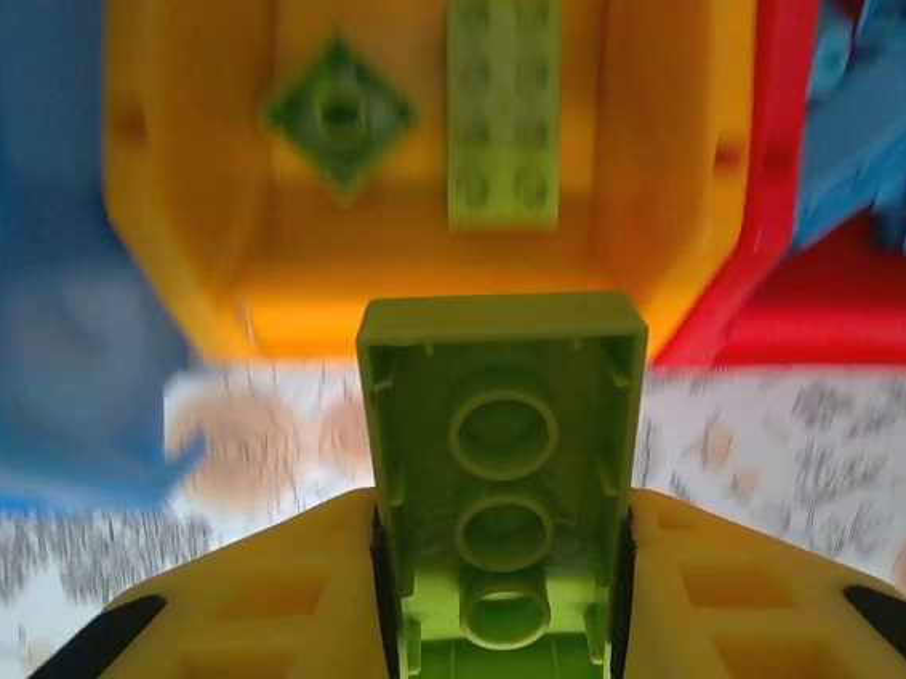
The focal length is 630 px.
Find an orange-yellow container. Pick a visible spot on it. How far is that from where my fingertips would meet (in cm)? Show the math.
Where the fingertips would meet: at (502, 523), depth ≈ 9.4 cm
Orange-yellow container: at (223, 2), depth ≈ 13.7 cm
Forward = object depth − fingertip depth = 13.7 − 9.4 = 4.3 cm
Right of the fingertips ≈ -6.1 cm
Down from the fingertips ≈ -9.9 cm
Total distance = √(forward² + right² + down²) = √(4.3² + (-6.1)² + (-9.9)²) = 12.4 cm
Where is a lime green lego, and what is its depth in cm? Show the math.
Position in the image: (501, 399)
Edges: (378, 486), (628, 486)
Apparent size = 628 − 378 = 250 px
Actual size ≈ 3.0 cm
Distance = focal length × actual size ÷ apparent size = 630 × 3.0 ÷ 250 = 7.6 cm
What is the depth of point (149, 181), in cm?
11.1
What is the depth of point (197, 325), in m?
0.145
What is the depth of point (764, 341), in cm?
16.8
